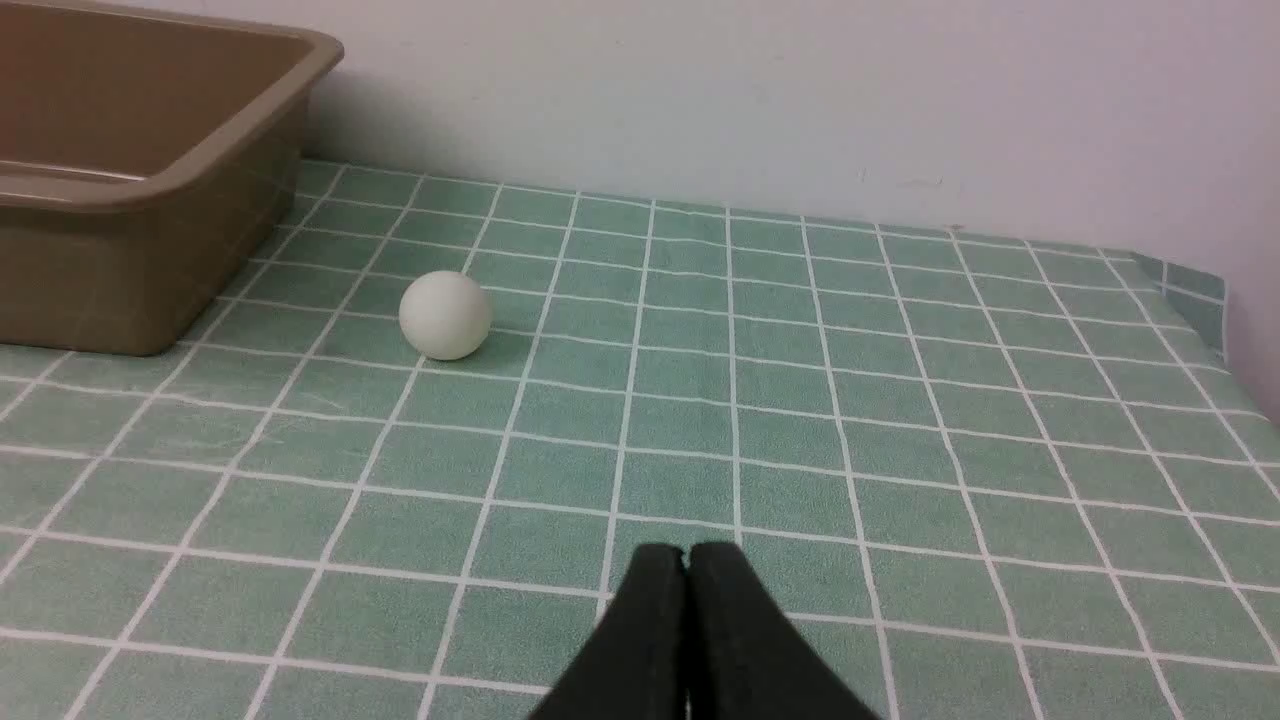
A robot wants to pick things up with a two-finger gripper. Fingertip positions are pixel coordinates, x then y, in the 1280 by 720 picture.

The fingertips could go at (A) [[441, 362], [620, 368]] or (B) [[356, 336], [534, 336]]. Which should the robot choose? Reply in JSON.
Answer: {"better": "B", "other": "finger_hits_object"}

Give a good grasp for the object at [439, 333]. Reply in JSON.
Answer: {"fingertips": [[368, 337], [523, 339]]}

